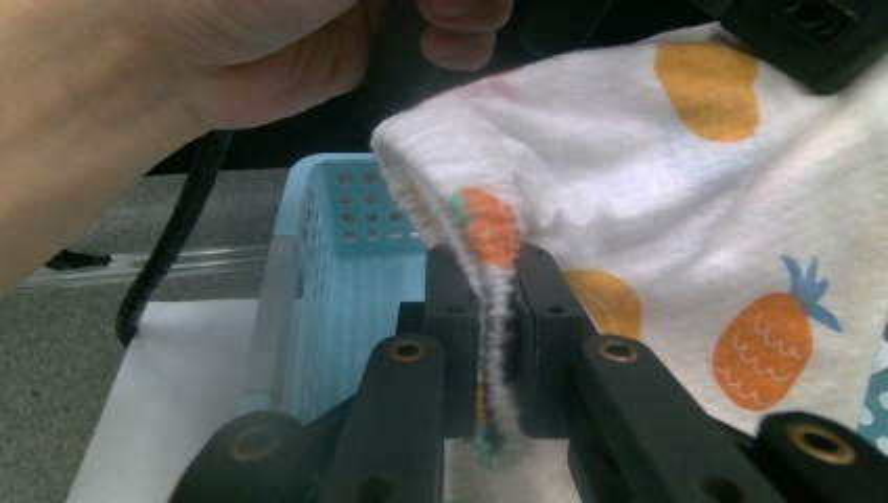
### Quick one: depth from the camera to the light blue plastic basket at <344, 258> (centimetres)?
The camera is 31.2 centimeters from the light blue plastic basket at <344, 258>.

